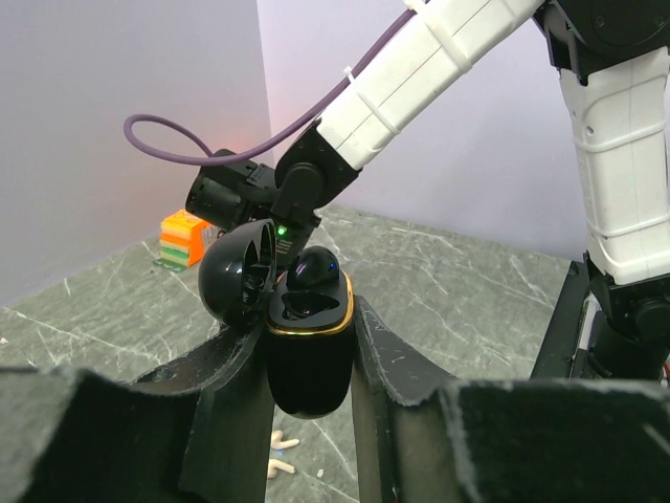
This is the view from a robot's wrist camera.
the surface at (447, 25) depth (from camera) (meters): 0.29
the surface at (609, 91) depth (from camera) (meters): 0.30
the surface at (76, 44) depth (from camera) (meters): 0.62
